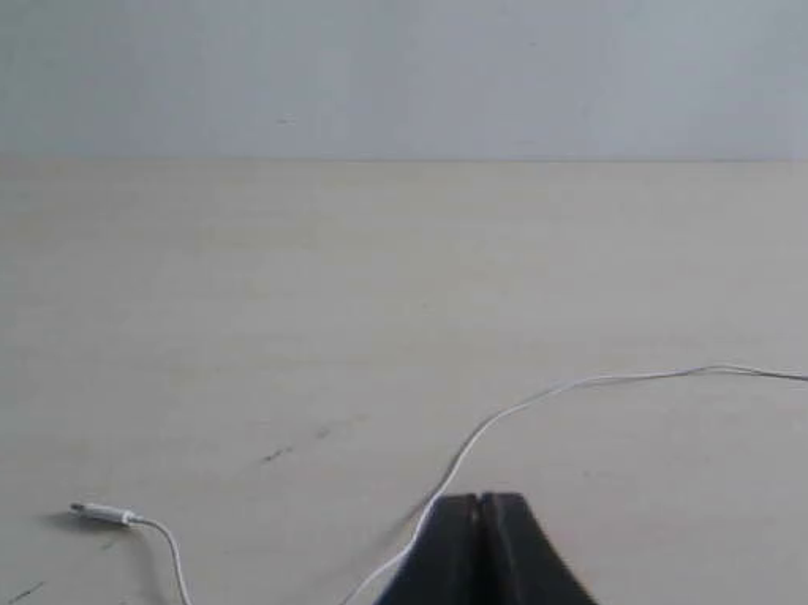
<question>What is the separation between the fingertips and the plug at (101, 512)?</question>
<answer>About 27.4 cm.</answer>
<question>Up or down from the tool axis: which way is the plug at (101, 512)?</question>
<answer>Down.</answer>
